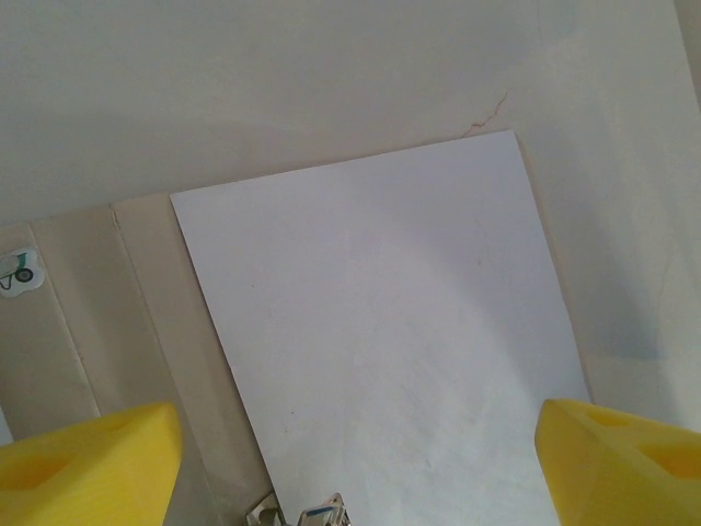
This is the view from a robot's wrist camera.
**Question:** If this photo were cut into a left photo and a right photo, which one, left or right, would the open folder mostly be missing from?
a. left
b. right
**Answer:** b. right

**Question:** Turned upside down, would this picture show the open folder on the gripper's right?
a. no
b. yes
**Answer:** b. yes

